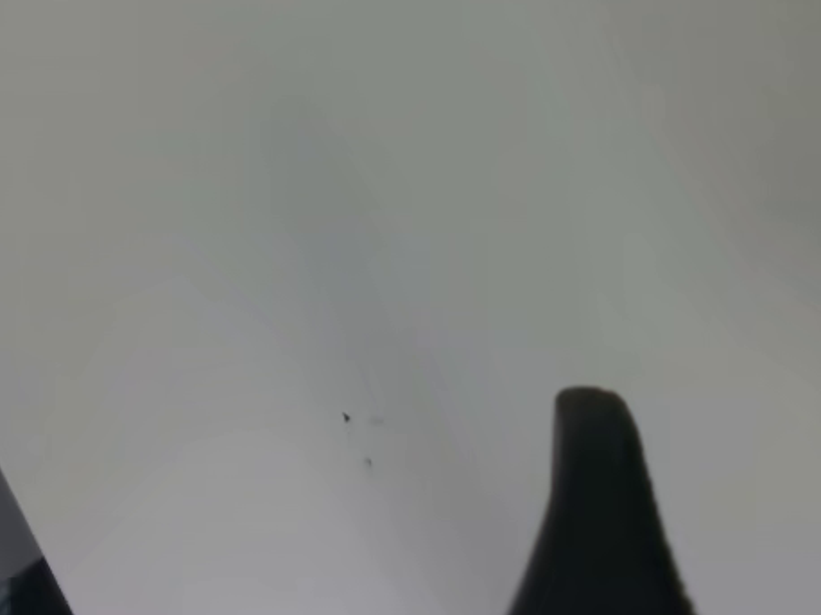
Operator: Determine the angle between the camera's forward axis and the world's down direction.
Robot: roughly 32°
